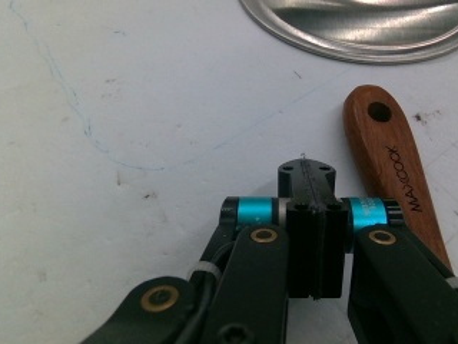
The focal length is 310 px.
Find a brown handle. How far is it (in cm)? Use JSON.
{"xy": [377, 129], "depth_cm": 11.9}
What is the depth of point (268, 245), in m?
0.06
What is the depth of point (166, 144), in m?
0.13
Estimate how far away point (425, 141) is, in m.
0.13
